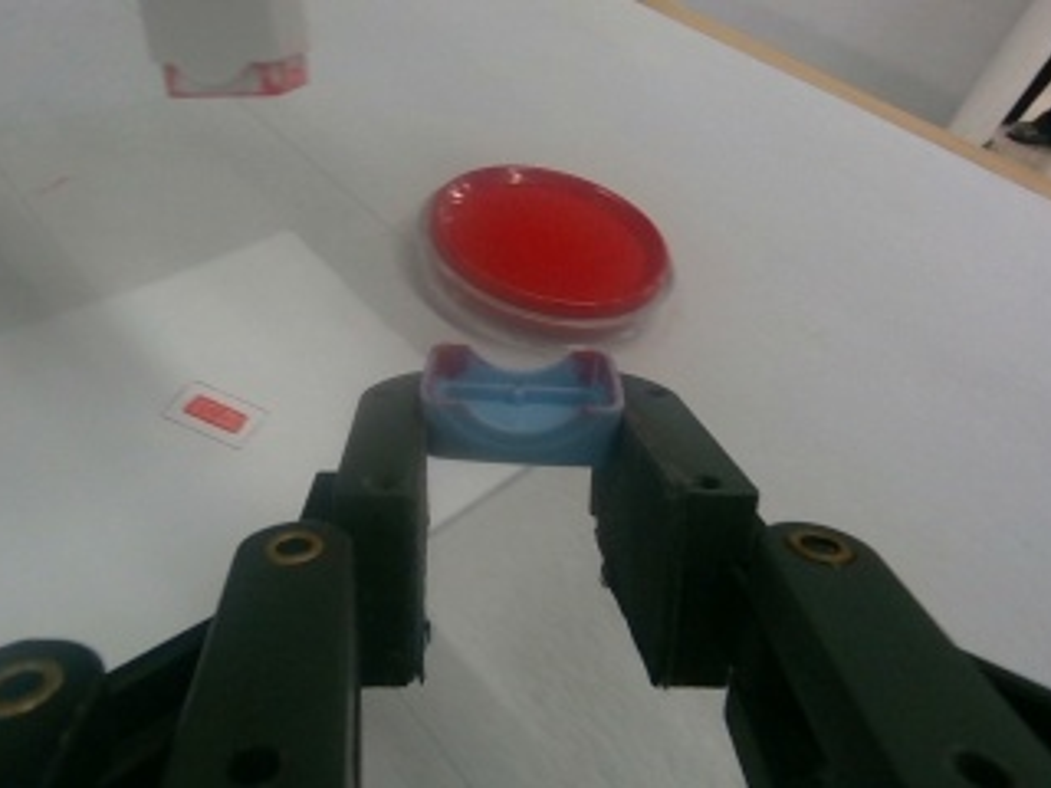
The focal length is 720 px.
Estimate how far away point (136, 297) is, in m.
0.193
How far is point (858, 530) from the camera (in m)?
0.177
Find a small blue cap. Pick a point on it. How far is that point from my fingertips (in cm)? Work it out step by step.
Where the fingertips would meet: pixel (505, 434), depth: about 11.2 cm
Small blue cap: pixel (517, 405), depth: about 8.3 cm
Forward = object depth - fingertip depth = 8.3 - 11.2 = -2.9 cm
Right of the fingertips: about -0.1 cm
Down from the fingertips: about -0.5 cm
Straight-line distance = sqrt(forward^2 + right^2 + down^2) = sqrt((-2.9)^2 + (-0.1)^2 + (-0.5)^2) = 2.9 cm
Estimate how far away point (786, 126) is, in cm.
34.5
